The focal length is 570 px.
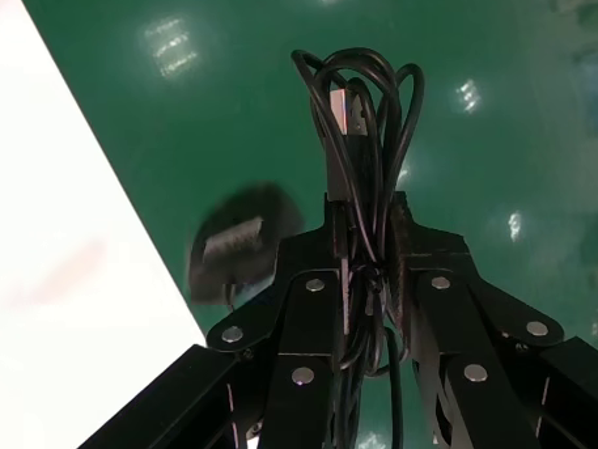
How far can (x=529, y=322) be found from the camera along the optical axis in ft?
0.338

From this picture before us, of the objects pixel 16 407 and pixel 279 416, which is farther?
pixel 16 407

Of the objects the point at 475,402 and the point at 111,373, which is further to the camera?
the point at 111,373

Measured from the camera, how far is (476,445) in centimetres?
7.7

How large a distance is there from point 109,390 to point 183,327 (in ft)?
0.247

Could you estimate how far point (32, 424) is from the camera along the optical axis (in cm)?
38.4

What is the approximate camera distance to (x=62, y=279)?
40.1 centimetres

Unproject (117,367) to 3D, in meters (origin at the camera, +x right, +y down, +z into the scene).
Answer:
(-0.133, 0.104, 0.430)

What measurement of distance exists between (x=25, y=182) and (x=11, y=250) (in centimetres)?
4.6

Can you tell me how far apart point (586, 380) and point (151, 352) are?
40.3 centimetres

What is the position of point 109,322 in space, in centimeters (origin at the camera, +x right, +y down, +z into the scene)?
(-13.8, 7.1, 42.6)

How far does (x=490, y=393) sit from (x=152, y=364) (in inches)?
15.83

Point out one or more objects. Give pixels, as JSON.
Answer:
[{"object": "bundled black mouse cord", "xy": [361, 109]}, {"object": "black computer mouse", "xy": [237, 251]}]

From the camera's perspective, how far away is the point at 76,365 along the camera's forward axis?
406 millimetres

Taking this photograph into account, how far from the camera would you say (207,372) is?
0.309ft

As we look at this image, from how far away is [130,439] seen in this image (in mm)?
82

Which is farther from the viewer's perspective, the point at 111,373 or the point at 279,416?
the point at 111,373

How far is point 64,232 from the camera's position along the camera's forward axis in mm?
404
